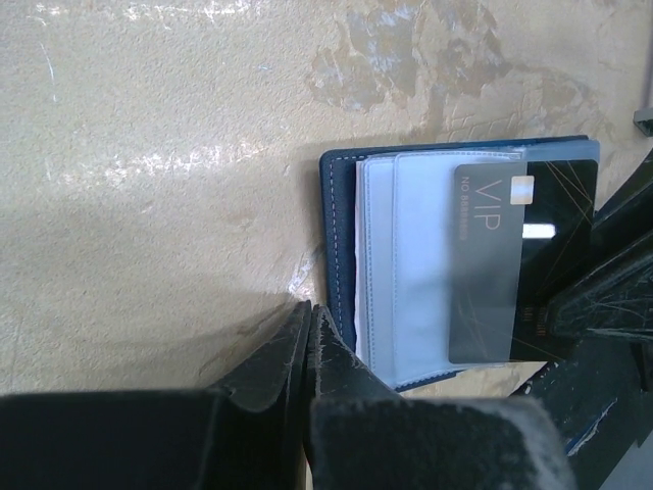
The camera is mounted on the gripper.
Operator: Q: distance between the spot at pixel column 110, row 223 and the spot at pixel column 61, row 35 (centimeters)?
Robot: 5.2cm
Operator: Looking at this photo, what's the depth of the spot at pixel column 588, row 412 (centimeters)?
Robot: 27.4cm
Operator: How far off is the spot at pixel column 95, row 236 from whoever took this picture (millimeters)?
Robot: 113mm
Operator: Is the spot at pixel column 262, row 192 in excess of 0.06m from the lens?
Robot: Yes
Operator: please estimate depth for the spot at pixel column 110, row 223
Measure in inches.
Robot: 4.5in
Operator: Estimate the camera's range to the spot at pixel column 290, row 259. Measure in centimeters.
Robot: 14.8cm
